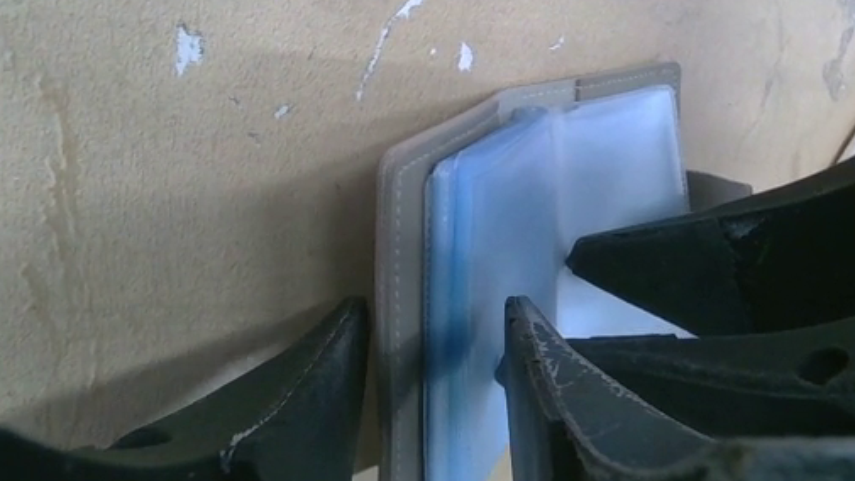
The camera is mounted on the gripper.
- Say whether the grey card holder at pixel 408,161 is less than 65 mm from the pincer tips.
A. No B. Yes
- B
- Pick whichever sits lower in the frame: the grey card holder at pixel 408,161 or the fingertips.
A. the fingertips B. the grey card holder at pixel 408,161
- A
